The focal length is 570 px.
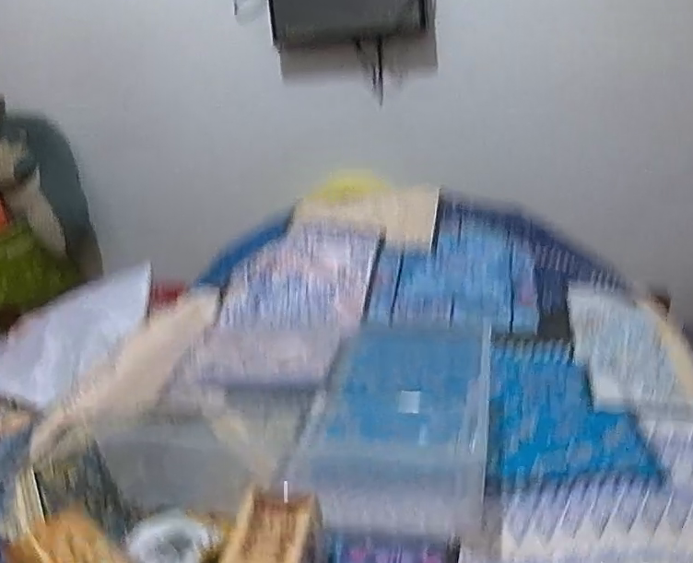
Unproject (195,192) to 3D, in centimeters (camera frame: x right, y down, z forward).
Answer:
(-45.5, -28.7, 170.2)

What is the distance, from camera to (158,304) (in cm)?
109.0

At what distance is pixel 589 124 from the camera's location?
136.3 cm

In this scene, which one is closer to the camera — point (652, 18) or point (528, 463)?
point (528, 463)

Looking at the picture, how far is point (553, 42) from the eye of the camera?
1.309 m

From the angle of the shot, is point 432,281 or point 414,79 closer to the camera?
point 432,281

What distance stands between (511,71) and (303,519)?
4.472 ft

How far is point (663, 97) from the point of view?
1.276m

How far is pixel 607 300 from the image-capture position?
0.631m

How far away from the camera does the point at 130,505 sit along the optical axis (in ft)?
1.185

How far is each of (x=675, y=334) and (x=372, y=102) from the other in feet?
3.562

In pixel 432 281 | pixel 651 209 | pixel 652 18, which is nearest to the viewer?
pixel 432 281

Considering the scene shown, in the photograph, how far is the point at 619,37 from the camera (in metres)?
1.255

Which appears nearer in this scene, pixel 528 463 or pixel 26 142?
pixel 528 463

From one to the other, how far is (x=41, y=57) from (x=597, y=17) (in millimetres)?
1674

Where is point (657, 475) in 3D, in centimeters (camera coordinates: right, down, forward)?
(20.9, 11.9, 32.4)

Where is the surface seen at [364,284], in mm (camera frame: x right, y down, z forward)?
(21, 3, 671)

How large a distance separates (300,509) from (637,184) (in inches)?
55.88

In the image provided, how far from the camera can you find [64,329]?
105.1 centimetres

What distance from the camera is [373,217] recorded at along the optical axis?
77.6 cm

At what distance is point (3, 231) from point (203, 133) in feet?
2.219

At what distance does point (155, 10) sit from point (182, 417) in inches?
58.26

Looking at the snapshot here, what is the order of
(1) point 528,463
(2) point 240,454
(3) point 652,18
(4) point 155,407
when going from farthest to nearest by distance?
(3) point 652,18 → (4) point 155,407 → (1) point 528,463 → (2) point 240,454
